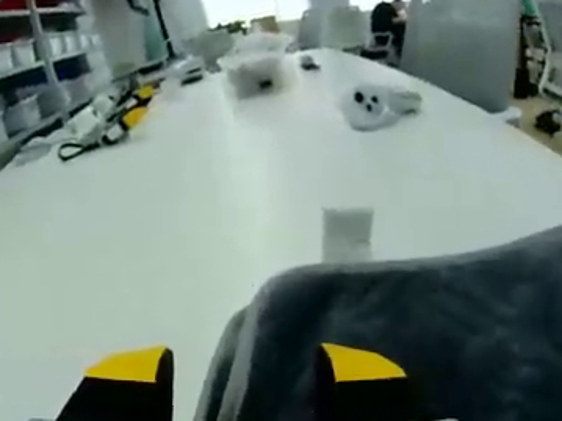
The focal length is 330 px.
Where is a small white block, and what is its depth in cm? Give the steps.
Location: (345, 232)
Opposite edges: (347, 208), (347, 262)
Size in pixels = 262 - 208 = 54 px
True size: about 3.0 cm
Depth = focal length * true size / size in pixels = 330 * 3.0 / 54 = 18.3 cm
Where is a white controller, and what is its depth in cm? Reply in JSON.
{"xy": [379, 105], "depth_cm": 39.5}
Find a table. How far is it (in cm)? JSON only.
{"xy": [50, 268], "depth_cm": 29.2}
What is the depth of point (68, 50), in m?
3.03
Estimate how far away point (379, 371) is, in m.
0.09
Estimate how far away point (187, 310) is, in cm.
20.8
